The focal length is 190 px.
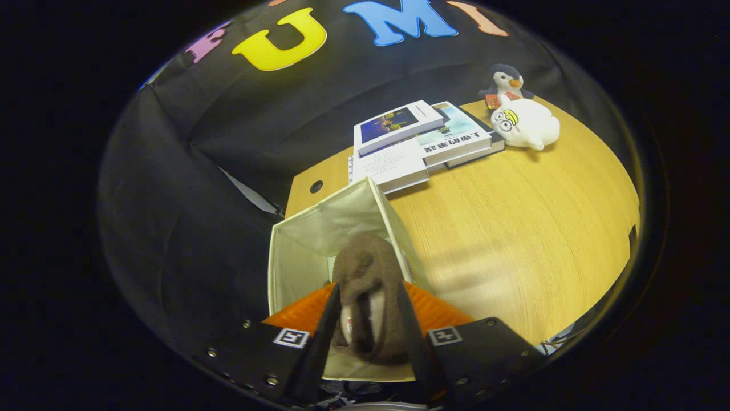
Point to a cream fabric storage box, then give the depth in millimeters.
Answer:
[303,252], 332 millimeters

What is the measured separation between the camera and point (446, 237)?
1.067 ft

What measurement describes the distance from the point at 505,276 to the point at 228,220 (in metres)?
0.99

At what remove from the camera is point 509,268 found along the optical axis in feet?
0.78

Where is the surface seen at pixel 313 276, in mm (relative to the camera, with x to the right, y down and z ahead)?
(-107, 137, 320)

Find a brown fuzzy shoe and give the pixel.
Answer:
(367, 279)

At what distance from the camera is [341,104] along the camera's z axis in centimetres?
57.1

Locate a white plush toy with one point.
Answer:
[524, 123]

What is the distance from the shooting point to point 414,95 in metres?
0.55

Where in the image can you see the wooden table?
(514, 228)

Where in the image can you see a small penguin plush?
[506,82]

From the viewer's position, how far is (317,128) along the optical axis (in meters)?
0.64

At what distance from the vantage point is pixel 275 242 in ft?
0.89

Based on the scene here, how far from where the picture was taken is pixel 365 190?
0.889ft

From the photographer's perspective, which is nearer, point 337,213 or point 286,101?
point 337,213

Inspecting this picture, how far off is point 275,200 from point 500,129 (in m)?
1.09

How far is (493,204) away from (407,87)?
0.55 m

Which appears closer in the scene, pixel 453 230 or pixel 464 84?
pixel 453 230

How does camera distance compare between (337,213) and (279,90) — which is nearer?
(337,213)

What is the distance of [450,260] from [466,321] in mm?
243

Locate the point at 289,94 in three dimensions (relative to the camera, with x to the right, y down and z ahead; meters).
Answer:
(-0.295, -0.493, 0.501)

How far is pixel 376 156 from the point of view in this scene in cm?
42.7
